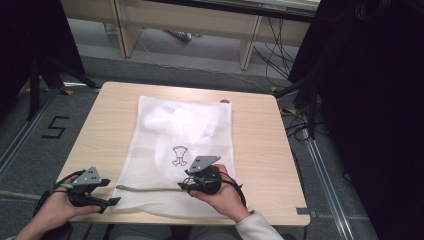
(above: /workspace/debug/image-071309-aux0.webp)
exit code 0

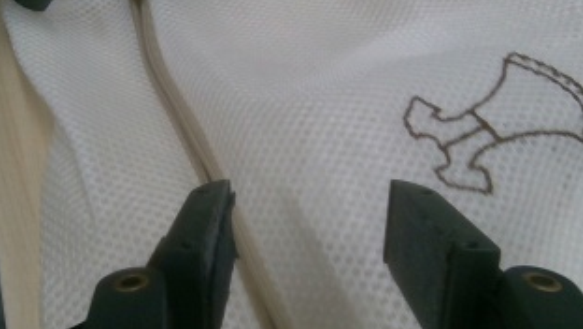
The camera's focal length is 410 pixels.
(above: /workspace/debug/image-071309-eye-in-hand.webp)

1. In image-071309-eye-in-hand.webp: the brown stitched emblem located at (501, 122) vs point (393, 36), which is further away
point (393, 36)
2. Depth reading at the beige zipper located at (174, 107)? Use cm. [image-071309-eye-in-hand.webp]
20.2
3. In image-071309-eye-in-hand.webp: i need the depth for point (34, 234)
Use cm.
16.9
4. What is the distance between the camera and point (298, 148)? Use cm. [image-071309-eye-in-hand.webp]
18.1
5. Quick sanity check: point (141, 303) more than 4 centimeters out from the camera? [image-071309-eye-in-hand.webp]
yes
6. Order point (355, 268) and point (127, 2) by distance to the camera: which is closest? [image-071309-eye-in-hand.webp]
point (355, 268)
